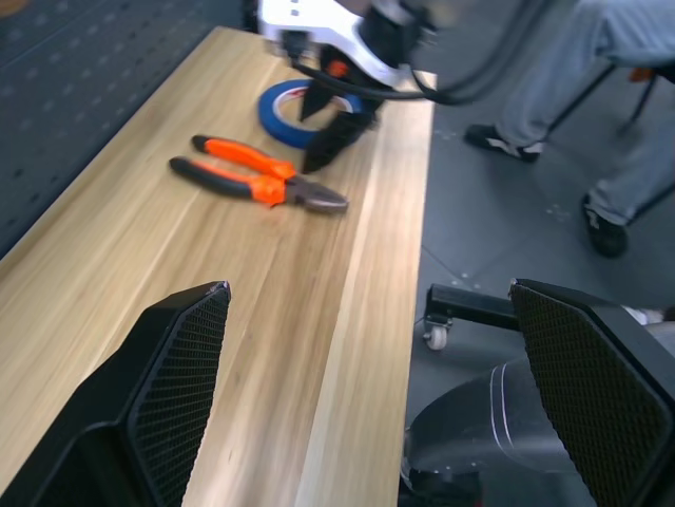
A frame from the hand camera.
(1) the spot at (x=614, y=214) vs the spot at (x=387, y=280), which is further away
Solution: The spot at (x=614, y=214).
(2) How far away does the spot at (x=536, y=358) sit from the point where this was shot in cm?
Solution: Around 9.2 centimetres.
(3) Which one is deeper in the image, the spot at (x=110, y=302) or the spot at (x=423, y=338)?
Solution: The spot at (x=423, y=338).
